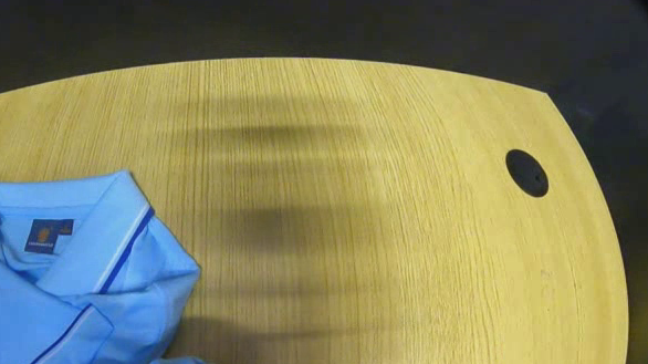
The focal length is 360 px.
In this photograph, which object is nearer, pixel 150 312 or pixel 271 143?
pixel 150 312

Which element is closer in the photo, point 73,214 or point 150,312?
point 150,312

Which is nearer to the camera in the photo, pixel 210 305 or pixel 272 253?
pixel 210 305

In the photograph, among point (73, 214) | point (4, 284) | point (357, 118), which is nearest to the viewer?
point (4, 284)

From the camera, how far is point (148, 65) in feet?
1.05

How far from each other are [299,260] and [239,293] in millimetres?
47

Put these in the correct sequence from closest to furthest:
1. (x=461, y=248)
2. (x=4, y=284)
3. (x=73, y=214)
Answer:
(x=4, y=284)
(x=73, y=214)
(x=461, y=248)

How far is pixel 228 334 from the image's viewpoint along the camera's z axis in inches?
7.60

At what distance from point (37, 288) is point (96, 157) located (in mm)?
134

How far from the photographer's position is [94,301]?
0.17 m

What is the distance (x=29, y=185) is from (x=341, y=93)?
0.29 metres

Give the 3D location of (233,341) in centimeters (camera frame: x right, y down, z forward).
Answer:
(-5.0, 11.0, 19.2)

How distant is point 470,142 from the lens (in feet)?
1.09

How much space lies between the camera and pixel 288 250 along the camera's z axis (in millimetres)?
234

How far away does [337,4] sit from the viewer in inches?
11.09

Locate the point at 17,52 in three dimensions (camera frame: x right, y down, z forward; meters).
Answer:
(-0.272, -0.165, 0.229)

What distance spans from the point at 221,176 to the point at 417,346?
0.20 meters

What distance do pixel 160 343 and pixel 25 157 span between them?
233 mm

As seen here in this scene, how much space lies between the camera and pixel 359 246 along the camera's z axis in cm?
24.7

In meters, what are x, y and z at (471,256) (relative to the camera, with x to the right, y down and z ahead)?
(0.121, 0.058, 0.261)

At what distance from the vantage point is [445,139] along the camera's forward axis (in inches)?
12.80

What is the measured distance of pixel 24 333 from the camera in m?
0.15

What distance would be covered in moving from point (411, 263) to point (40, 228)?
281 millimetres
